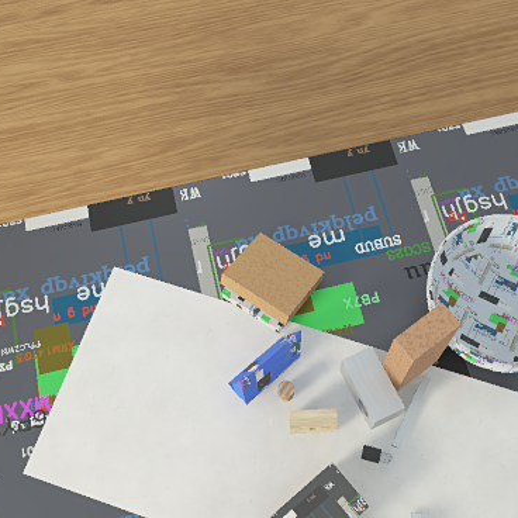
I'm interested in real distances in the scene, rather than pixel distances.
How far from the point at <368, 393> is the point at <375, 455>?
roughly 8.5 cm

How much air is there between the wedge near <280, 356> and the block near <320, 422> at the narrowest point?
roughly 5.1 cm

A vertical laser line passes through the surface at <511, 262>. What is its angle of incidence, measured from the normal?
roughly 45°

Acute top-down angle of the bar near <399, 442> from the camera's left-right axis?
roughly 62°

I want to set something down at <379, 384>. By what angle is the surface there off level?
roughly 0°

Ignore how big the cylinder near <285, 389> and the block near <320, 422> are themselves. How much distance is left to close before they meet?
roughly 2.1 cm

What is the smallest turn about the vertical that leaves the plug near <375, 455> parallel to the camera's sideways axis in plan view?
roughly 16°

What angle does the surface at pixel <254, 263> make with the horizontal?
roughly 18°

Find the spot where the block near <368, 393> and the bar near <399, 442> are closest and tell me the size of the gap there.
roughly 0.6 cm

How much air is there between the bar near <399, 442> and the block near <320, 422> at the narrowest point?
roughly 7.6 cm

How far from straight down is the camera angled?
roughly 22°

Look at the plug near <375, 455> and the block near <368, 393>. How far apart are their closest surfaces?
roughly 2.3 cm

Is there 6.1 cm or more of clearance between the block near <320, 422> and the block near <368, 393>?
nope

